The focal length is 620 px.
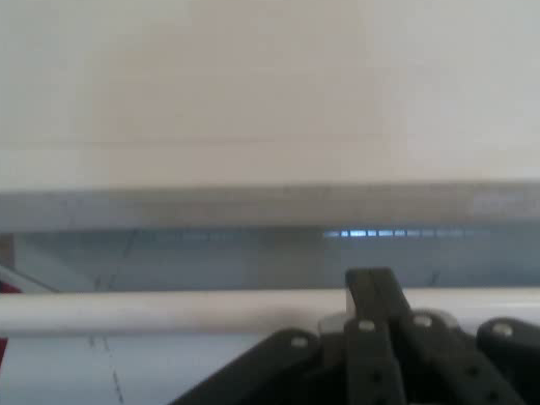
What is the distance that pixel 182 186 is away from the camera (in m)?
0.265

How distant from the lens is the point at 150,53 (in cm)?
28.0

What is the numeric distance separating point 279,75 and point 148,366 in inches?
13.31

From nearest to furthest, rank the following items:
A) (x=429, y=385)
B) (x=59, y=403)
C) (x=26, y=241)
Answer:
1. (x=429, y=385)
2. (x=26, y=241)
3. (x=59, y=403)

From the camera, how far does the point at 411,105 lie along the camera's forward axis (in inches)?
10.67

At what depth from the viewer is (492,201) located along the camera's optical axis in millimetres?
278

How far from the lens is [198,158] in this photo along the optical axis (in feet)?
0.876

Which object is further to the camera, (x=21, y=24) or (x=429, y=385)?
(x=21, y=24)

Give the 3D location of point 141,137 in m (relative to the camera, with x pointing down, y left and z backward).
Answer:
(-0.028, 0.056, -0.270)

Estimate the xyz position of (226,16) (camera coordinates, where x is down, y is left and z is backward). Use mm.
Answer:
(-85, 20, -284)

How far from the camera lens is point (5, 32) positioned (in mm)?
285

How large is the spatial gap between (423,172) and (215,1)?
0.121 meters

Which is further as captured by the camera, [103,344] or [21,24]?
[103,344]

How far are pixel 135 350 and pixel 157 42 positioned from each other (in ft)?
1.077

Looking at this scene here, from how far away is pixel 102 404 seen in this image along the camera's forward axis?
52.1 cm

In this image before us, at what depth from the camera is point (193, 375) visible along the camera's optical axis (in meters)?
0.528

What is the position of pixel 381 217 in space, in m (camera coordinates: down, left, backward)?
(0.007, -0.052, -0.291)

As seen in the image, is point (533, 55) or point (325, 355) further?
point (533, 55)

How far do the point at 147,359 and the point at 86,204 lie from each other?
0.289 meters

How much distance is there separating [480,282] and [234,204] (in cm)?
32.3

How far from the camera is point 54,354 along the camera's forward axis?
0.534 m

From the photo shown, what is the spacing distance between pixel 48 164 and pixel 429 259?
13.83 inches

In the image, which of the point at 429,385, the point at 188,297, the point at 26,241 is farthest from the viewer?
the point at 26,241
